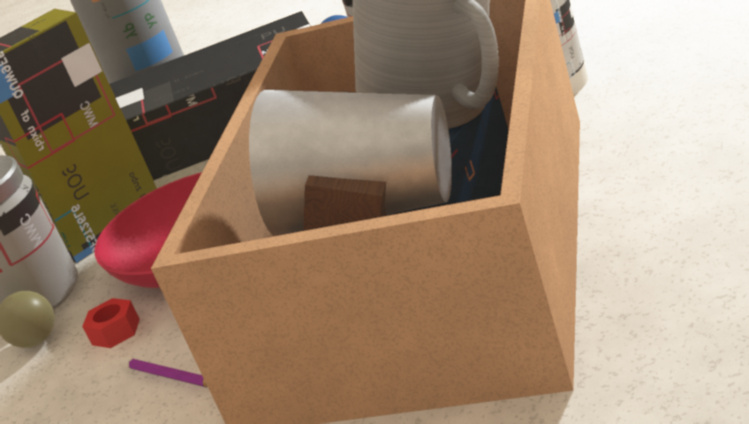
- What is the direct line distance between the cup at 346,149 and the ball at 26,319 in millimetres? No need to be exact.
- 296 mm
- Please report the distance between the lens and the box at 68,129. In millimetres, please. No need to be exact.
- 913 mm
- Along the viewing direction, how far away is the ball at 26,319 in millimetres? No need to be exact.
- 829 mm
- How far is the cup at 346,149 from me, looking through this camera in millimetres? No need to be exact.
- 668 mm
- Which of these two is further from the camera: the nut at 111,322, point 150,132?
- Point 150,132
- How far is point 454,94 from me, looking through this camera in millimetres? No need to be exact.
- 750 mm
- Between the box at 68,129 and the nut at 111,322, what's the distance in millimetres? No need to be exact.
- 178 mm
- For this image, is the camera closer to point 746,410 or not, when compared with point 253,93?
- Yes
